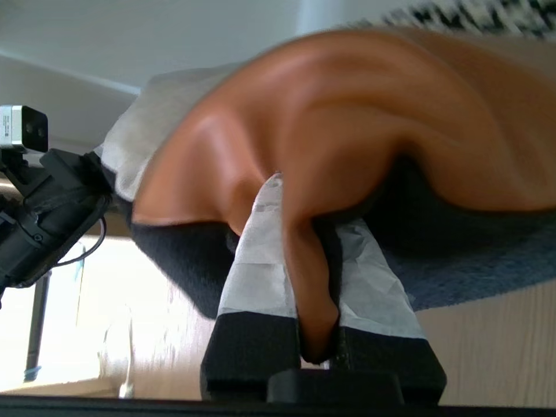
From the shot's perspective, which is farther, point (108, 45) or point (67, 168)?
point (108, 45)

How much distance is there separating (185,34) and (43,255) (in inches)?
13.67

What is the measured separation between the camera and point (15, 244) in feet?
1.12

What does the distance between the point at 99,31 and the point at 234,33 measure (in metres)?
0.19

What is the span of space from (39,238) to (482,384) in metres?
0.50

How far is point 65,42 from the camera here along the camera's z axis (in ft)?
1.44

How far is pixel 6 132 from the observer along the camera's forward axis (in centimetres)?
34.4

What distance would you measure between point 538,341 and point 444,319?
0.336ft

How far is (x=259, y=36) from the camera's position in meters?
0.58

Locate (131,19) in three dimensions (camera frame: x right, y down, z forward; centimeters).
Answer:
(-19.1, -24.4, 47.5)

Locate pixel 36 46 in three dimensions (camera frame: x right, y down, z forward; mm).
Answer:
(-283, -190, 425)

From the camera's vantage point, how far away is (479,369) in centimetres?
43.5

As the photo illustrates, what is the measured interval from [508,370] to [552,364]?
45 millimetres

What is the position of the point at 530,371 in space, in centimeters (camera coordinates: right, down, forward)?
(26.5, 17.1, 39.5)

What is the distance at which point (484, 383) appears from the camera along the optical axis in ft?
1.41

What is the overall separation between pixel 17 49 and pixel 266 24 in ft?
1.13

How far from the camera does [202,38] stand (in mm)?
533

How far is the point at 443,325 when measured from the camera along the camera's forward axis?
0.47 m

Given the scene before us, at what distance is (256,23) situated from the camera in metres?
0.57
